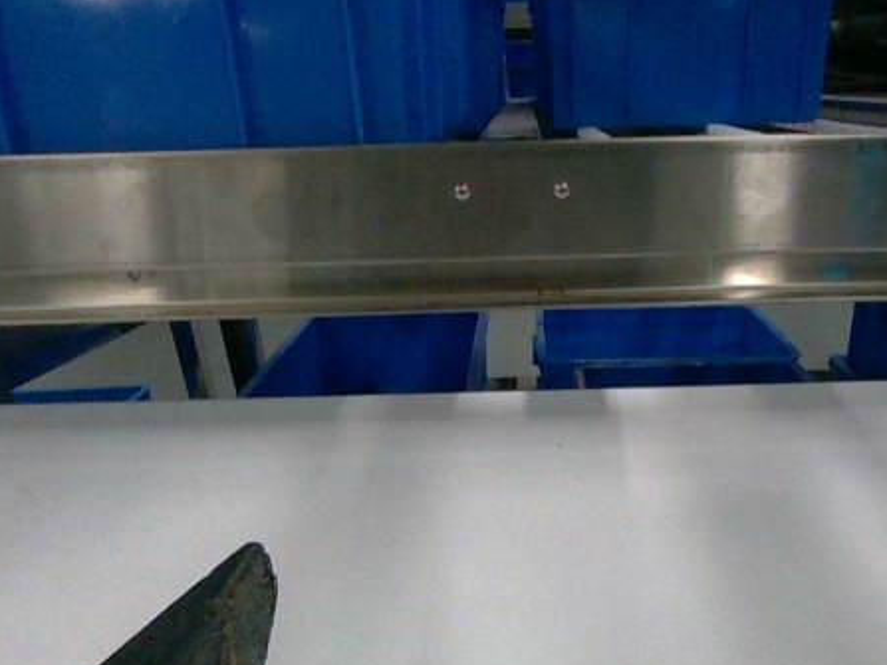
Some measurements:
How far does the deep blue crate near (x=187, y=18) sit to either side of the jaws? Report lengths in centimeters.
left: 19.2 centimetres
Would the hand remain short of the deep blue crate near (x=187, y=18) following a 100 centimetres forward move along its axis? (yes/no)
no
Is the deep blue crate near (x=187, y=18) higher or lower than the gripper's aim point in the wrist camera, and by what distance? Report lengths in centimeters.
up: 2.6 centimetres
